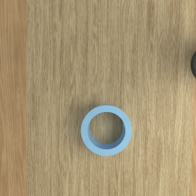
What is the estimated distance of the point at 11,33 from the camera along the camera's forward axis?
0.466 metres

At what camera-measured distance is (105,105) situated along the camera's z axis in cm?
41.1

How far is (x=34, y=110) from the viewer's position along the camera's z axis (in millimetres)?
466

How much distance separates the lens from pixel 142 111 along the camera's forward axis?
456mm

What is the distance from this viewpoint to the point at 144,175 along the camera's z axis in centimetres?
45.7

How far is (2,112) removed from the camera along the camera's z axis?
46.9 centimetres

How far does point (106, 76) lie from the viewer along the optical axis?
458mm
